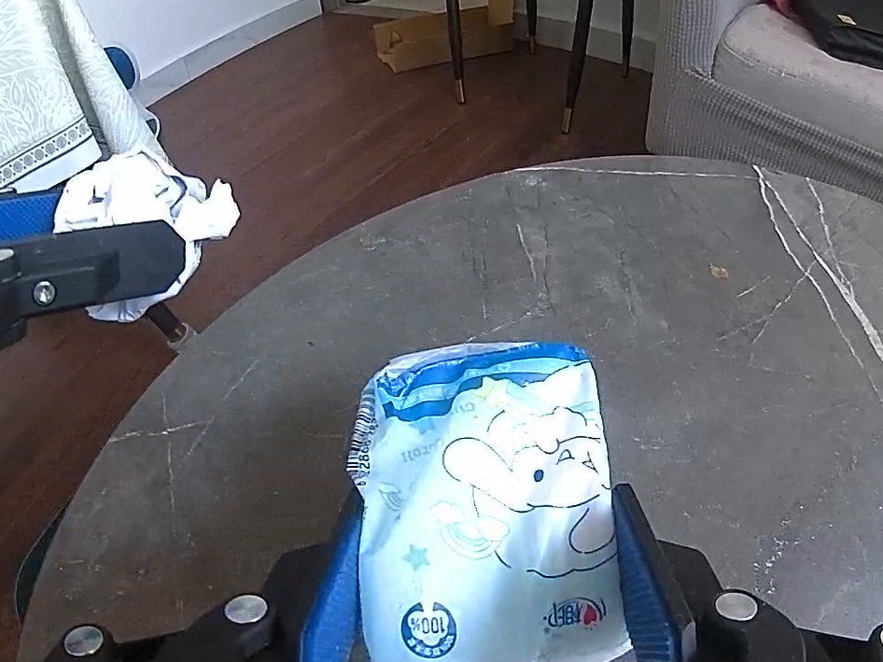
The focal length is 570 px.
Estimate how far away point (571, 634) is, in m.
0.097
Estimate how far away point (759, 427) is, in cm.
16.7
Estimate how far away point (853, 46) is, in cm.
75.2
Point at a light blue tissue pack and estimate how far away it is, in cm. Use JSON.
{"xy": [478, 462], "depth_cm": 11.4}
